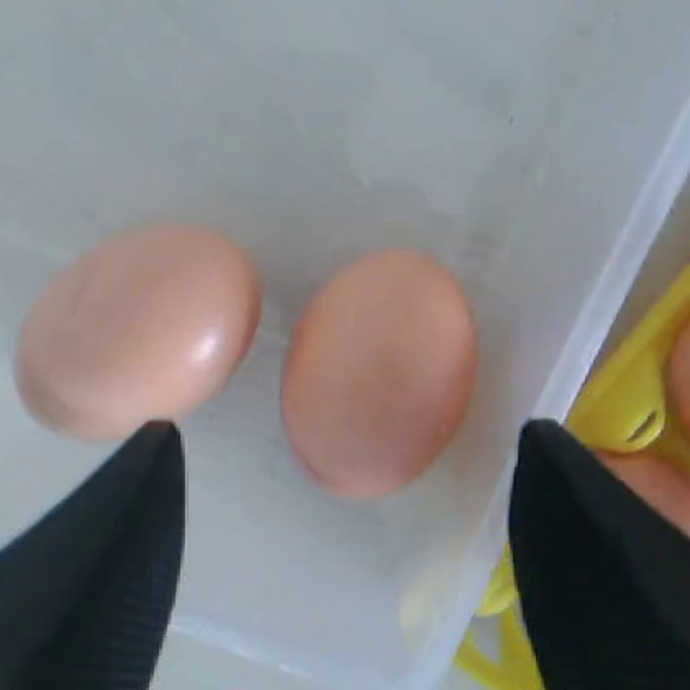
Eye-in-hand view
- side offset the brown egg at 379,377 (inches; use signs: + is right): +0.2
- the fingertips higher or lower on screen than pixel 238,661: higher
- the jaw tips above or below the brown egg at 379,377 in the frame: below
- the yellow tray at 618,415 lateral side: right
